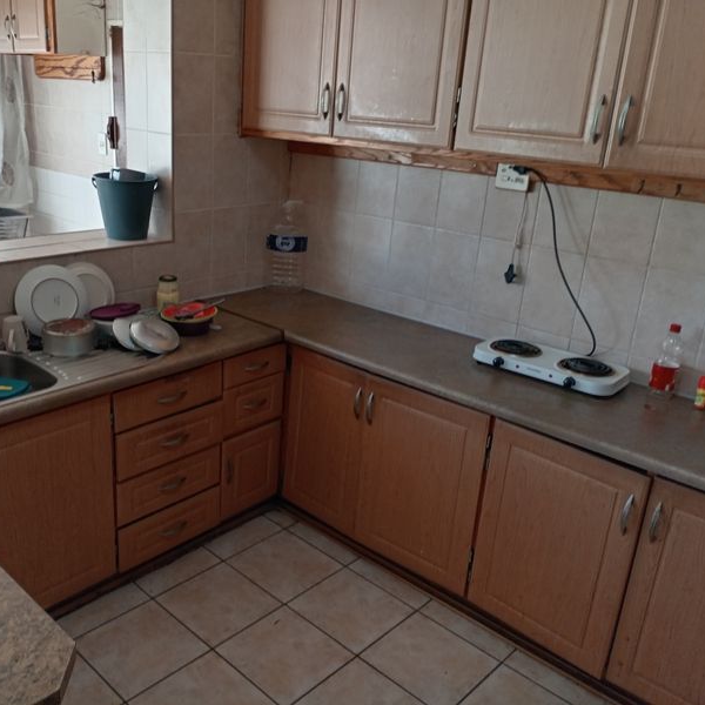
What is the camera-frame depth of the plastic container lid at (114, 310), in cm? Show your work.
Opposite edges: (89, 317), (140, 305)
Actual span across the line of sight ≈ 19.3 cm
Span in pixels = sqrt((140 - 89)^2 + (317 - 305)^2) = 52 px
Focal length ≈ 730 px
Depth = focal length * actual span / span in pixels = 730 * 19.3 / 52 = 270.9 cm
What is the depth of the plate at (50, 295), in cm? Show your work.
Opposite edges: (15, 311), (81, 281)
Actual span across the line of sight ≈ 26.6 cm
Span in pixels = sqrt((81 - 15)^2 + (311 - 281)^2) = 72 px
Depth = focal length * actual span / span in pixels = 730 * 26.6 / 72 = 269.7 cm
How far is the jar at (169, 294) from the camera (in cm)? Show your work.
Opposite edges: (162, 275), (162, 310)
Actual span across the line of sight ≈ 14.7 cm
Span in pixels = 310 - 275 = 35 px
Depth = focal length * actual span / span in pixels = 730 * 14.7 / 35 = 306.6 cm
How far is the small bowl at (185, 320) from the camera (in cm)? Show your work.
Opposite edges: (160, 315), (216, 315)
Actual span across the line of sight ≈ 21.7 cm
Span in pixels = 216 - 160 = 56 px
Depth = focal length * actual span / span in pixels = 730 * 21.7 / 56 = 282.9 cm
